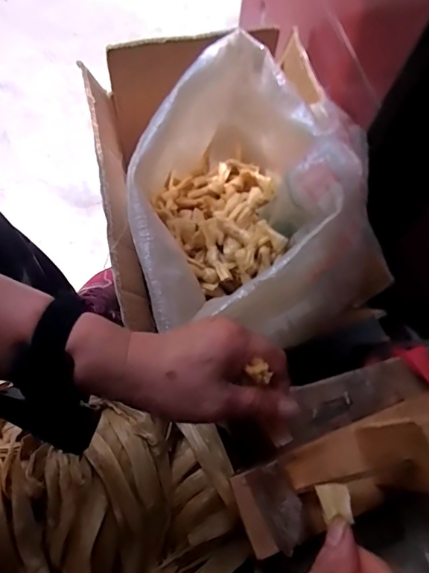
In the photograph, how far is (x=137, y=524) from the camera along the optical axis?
0.552 metres

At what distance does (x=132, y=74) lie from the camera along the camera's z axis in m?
0.588

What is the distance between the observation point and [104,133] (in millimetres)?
552

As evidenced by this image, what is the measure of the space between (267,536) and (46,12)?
126.2cm

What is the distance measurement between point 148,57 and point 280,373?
489 millimetres

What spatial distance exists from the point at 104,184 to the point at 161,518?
0.442 metres

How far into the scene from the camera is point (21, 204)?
80.1cm

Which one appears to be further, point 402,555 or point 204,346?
point 402,555

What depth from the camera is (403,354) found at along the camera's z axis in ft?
1.264

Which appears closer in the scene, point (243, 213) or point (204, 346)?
point (204, 346)

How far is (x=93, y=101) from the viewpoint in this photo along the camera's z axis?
0.543 meters

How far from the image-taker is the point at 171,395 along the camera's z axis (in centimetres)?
26.2

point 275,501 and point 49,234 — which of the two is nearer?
point 275,501

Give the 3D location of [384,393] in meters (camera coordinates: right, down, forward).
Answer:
(0.150, 0.094, 0.368)

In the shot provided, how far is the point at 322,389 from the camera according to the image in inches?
14.55

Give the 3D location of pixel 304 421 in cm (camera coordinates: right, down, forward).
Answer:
(7.7, 11.6, 35.7)

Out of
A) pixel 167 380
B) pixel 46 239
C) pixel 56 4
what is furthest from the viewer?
pixel 56 4

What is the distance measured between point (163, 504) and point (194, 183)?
45.7 cm

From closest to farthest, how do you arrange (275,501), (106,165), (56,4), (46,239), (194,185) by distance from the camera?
(275,501)
(106,165)
(194,185)
(46,239)
(56,4)

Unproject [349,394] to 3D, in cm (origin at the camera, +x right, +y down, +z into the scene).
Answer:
(11.9, 9.5, 36.9)

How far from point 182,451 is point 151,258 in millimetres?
332

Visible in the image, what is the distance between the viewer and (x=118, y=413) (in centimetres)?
57.2

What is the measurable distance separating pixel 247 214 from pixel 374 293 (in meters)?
0.184
